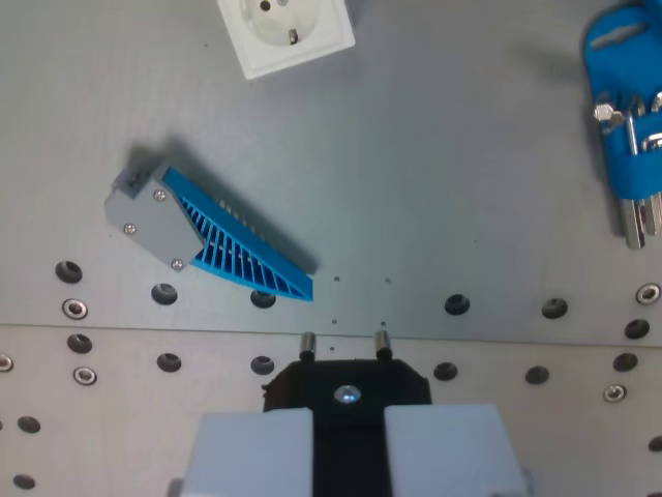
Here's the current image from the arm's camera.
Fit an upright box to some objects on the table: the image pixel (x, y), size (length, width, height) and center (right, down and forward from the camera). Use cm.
blue gray plastic part: [232, 251]; [11.8, 3.5, 3.4]; [-6.5, -0.4, 40.9] cm

